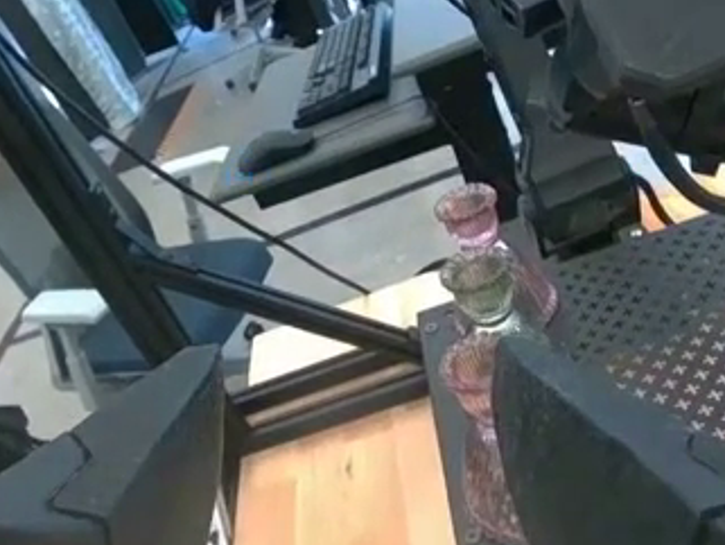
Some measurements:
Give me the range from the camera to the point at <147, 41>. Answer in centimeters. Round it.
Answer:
About 561 centimeters from the camera.
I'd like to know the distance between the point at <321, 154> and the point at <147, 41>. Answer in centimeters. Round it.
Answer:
They're about 515 centimeters apart.
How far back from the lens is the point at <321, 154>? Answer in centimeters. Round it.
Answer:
102 centimeters.
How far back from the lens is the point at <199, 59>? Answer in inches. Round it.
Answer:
It's 215 inches away.
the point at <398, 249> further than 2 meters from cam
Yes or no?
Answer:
yes
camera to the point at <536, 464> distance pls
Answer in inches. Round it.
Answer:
It's about 4 inches away.
